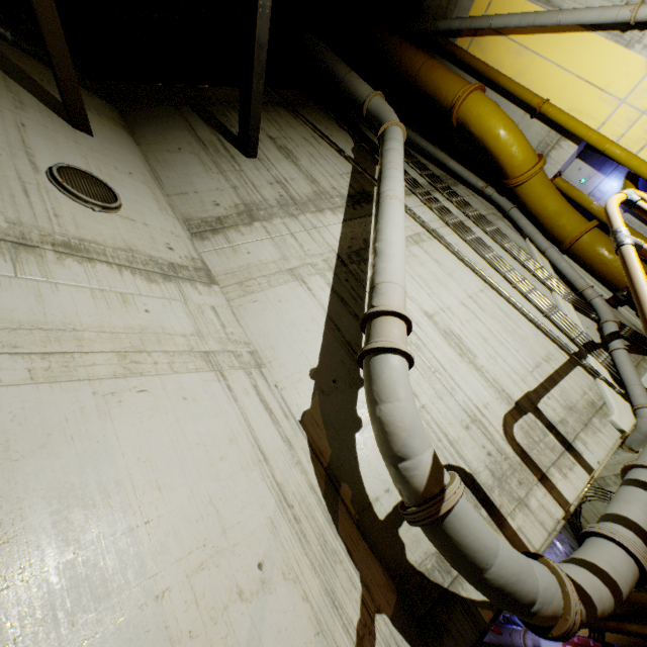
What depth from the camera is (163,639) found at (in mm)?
1872

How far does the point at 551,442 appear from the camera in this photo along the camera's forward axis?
4918 millimetres

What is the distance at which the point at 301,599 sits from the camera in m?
2.59

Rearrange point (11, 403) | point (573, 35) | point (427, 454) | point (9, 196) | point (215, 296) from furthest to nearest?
point (573, 35), point (215, 296), point (9, 196), point (427, 454), point (11, 403)

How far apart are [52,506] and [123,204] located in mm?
4169

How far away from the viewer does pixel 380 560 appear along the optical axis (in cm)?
346

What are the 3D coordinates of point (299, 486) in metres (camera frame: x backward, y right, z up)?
(-3.38, -0.25, -1.71)

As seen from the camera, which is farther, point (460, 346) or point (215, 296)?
point (460, 346)

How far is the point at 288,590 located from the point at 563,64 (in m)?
10.7

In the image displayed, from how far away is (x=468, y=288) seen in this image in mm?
6613

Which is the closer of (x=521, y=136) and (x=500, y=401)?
(x=500, y=401)

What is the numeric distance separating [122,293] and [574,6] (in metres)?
10.3

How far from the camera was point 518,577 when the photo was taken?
9.18ft

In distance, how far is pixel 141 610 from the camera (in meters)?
1.89

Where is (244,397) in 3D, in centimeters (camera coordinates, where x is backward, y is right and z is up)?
(-371, -91, -85)

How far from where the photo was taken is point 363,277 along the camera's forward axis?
6.00 metres

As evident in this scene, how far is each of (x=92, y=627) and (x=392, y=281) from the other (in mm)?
3908

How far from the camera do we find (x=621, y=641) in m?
10.5

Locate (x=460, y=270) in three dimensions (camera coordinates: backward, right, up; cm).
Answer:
(-691, 293, 113)

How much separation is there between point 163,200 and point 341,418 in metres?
4.78

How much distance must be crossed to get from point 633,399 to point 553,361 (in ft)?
4.31

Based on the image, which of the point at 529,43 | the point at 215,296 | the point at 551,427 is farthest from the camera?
the point at 529,43

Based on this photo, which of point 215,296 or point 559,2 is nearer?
point 215,296
